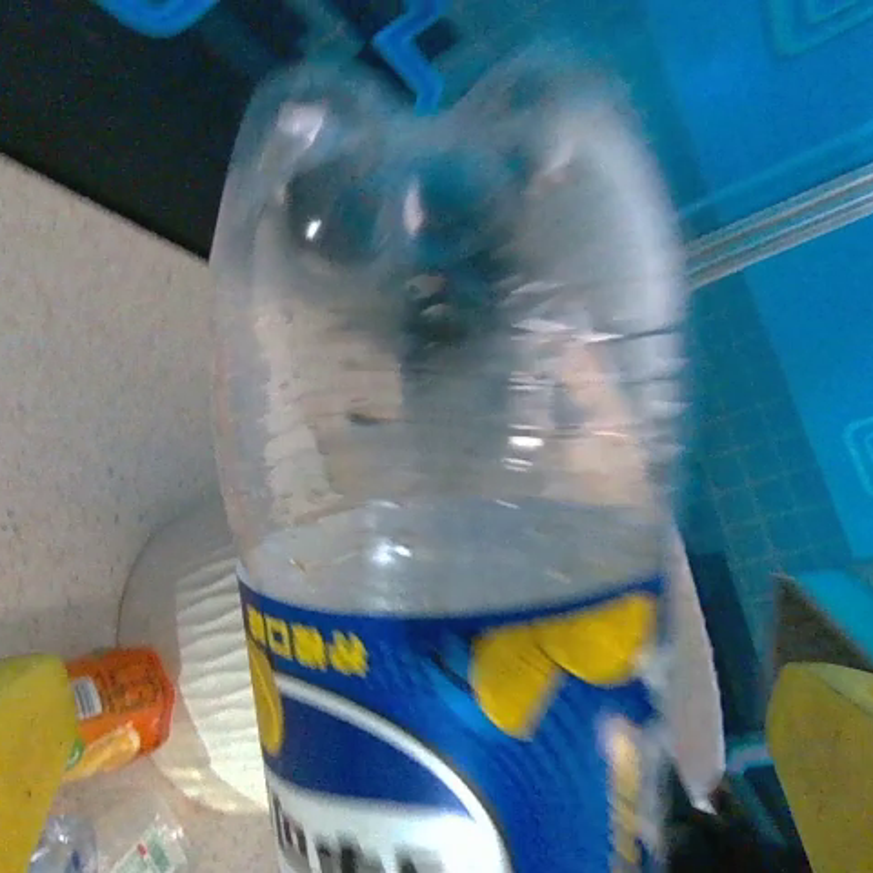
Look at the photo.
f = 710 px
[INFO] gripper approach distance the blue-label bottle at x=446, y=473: 1.4 cm
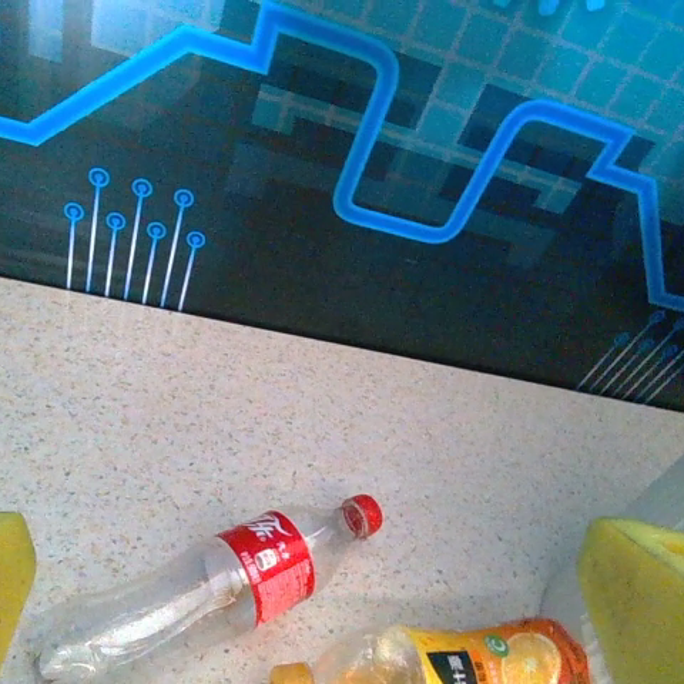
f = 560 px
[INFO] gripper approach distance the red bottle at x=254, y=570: 16.3 cm
